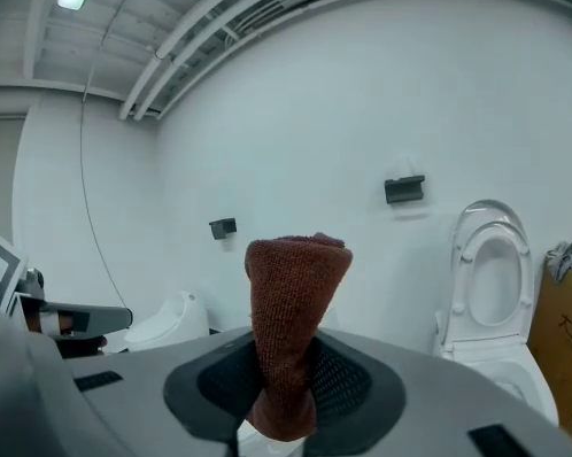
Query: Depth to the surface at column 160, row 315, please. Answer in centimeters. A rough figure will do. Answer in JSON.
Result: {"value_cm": 115}
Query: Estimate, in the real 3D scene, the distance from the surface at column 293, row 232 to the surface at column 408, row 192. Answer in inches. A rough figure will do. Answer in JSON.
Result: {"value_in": 25}
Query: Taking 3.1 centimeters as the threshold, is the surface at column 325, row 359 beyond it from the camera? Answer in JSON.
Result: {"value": true}
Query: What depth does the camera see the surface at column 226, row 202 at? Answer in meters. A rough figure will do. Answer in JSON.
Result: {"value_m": 1.27}
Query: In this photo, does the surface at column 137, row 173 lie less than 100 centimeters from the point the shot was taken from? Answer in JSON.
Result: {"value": false}
